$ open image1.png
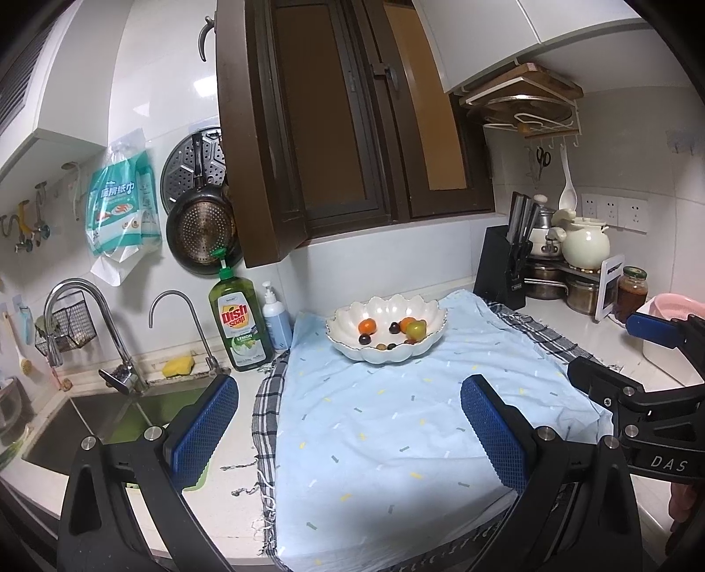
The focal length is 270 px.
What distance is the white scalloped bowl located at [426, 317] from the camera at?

26.0 inches

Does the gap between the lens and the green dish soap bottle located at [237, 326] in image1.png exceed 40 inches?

no

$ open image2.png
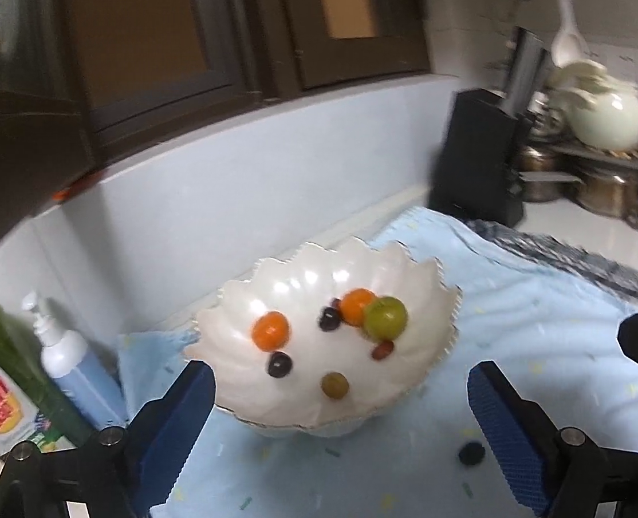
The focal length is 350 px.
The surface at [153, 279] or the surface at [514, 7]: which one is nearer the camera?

the surface at [153, 279]

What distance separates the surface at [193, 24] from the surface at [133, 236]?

14.0 inches

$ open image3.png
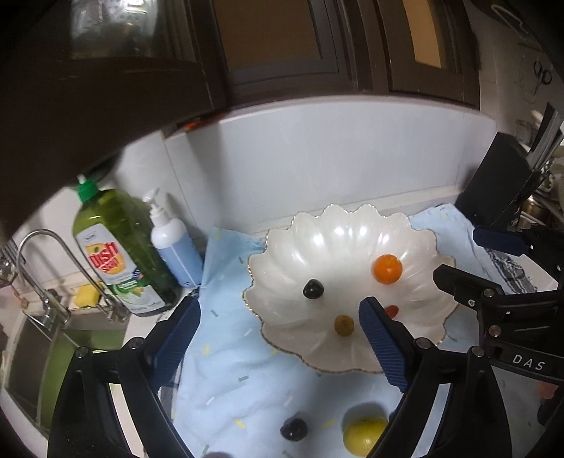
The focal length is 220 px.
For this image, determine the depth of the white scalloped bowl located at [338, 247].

14.0 inches

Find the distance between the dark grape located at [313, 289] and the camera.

11.3 inches

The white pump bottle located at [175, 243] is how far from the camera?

11.5 inches

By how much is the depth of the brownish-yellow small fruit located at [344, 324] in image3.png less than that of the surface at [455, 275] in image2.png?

8.4 inches

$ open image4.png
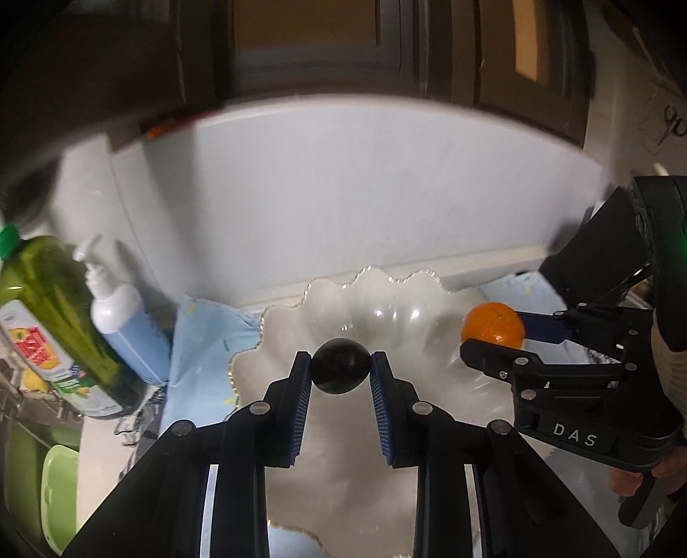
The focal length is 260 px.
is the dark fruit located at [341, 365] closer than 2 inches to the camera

no

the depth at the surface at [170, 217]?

7.9 inches

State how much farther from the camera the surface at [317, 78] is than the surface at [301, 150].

2.4 inches

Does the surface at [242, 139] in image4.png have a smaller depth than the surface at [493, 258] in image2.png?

yes

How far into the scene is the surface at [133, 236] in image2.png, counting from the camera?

14.0 inches

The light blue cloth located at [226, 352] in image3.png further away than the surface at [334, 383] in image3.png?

yes

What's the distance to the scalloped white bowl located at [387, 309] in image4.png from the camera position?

11.4 inches

